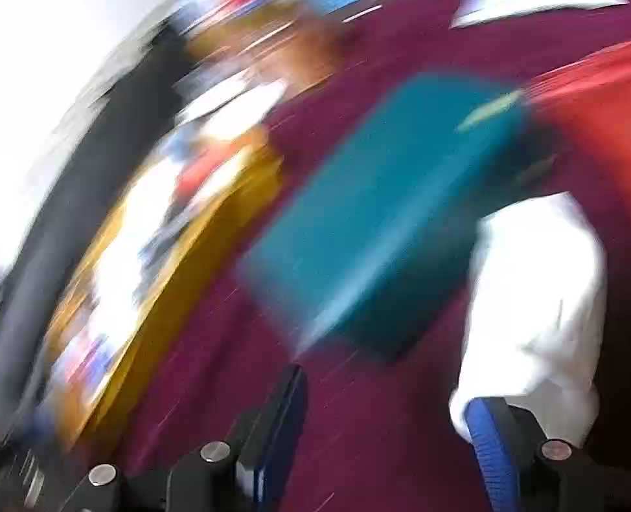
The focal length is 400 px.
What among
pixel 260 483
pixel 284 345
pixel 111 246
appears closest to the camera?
pixel 260 483

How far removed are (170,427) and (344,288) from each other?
0.663ft

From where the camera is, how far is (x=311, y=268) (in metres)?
0.174

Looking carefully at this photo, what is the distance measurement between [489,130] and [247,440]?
14.5 cm

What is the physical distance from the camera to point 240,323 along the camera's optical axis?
0.896 ft

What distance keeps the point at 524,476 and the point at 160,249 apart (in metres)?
0.304

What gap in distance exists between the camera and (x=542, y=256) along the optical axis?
0.382 ft

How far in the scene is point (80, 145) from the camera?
4.098ft

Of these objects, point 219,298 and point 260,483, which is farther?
point 219,298

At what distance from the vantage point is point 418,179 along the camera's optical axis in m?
0.160

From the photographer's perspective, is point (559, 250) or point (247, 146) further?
point (247, 146)

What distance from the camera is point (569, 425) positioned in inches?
3.91

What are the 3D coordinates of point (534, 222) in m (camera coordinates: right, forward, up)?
(0.076, 0.125, 0.012)

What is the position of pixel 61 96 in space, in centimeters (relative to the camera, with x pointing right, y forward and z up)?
(-103.5, 125.8, 62.4)

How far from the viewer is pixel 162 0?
4.573 feet

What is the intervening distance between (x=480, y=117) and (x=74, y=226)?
4.474 feet

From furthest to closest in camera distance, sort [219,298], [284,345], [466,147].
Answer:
[219,298] > [284,345] > [466,147]

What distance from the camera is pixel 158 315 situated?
0.987ft

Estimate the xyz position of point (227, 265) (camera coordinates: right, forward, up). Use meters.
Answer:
(-0.072, 0.320, -0.008)

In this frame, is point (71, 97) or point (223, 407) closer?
point (223, 407)

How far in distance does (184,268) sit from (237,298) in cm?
5.2

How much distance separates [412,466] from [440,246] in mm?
97

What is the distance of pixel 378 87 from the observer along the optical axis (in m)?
0.322
